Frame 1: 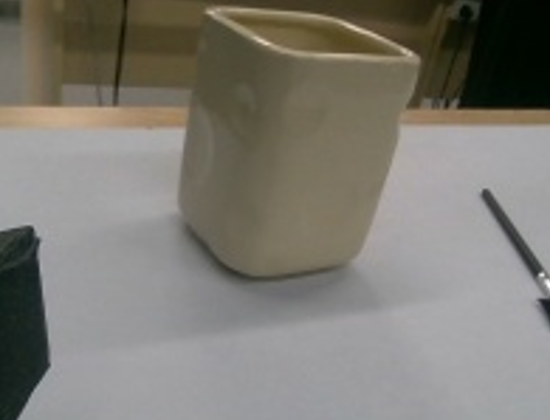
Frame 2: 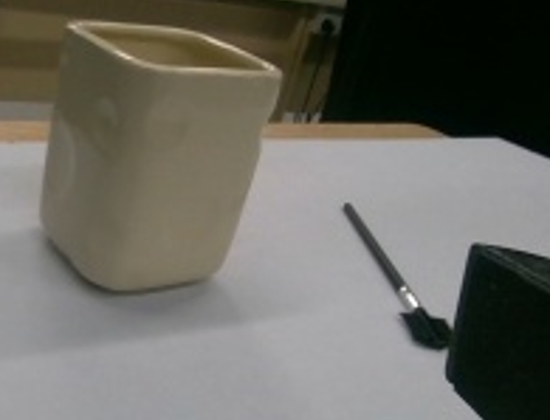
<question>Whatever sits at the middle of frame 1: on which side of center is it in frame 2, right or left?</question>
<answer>Left</answer>
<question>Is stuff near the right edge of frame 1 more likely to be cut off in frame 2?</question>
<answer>No</answer>
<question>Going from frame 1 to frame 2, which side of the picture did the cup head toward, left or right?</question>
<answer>Left</answer>
